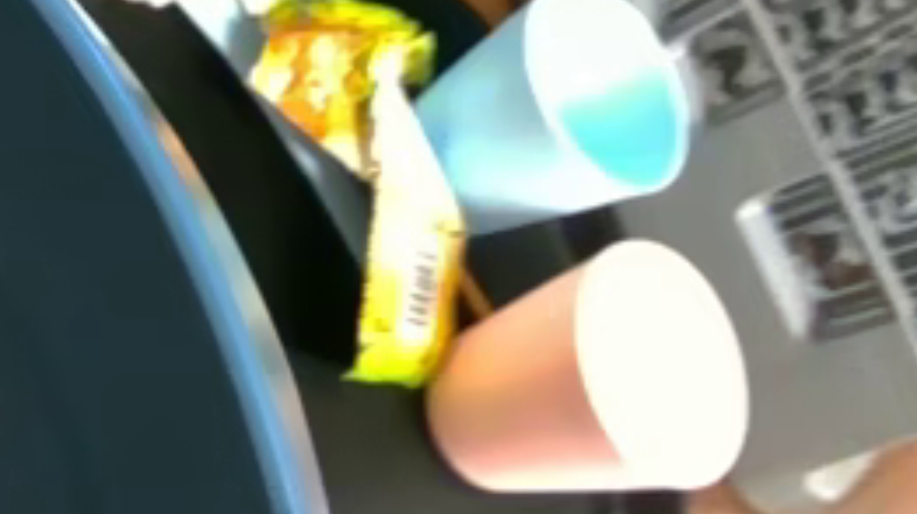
- For my lab report, what is the width of the pink cup?
- It measures about 6.8 centimeters.
- What's the camera's distance to the pink cup?
- It's 32.9 centimeters away.
- How long is the pink cup please?
- Estimated 9.7 centimeters.
